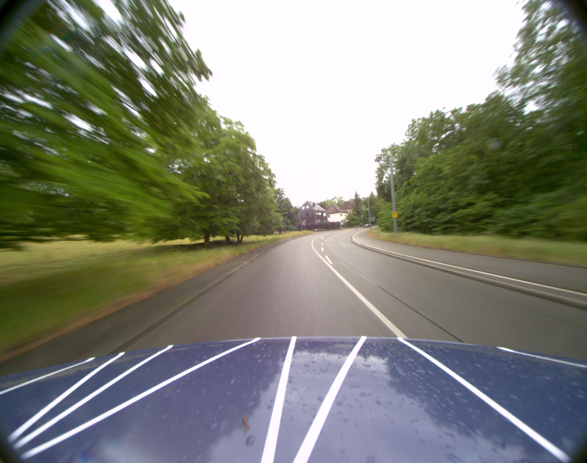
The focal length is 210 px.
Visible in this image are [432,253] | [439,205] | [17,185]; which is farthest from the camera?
[439,205]

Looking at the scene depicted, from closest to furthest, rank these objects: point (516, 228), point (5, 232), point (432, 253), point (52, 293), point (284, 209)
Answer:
point (52, 293) < point (5, 232) < point (432, 253) < point (516, 228) < point (284, 209)

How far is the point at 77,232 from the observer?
7092 millimetres

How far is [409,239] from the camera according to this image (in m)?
15.1

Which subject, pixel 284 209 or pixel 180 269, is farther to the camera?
pixel 284 209

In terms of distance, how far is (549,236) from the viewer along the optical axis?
10.2 meters

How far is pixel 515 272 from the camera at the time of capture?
6465mm

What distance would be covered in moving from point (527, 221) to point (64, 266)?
83.9ft

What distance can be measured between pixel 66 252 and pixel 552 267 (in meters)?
33.0

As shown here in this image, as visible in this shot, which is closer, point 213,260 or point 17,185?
point 17,185

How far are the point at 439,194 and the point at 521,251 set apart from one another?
12364mm

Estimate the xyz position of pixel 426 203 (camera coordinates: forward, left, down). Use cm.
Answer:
(1895, -1211, -283)

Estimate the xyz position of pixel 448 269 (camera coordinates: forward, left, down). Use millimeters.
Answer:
(7695, -5740, 1333)

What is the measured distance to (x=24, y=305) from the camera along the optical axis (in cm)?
476

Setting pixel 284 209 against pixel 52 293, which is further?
pixel 284 209

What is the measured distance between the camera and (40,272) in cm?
943

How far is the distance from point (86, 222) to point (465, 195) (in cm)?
2228

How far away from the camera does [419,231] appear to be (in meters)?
20.4

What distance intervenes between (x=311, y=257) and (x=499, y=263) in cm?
834

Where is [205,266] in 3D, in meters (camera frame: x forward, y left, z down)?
(8.52, 3.69, 1.36)

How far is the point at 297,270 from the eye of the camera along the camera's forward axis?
871cm

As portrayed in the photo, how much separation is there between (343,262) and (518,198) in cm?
1454

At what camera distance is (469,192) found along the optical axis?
1692cm
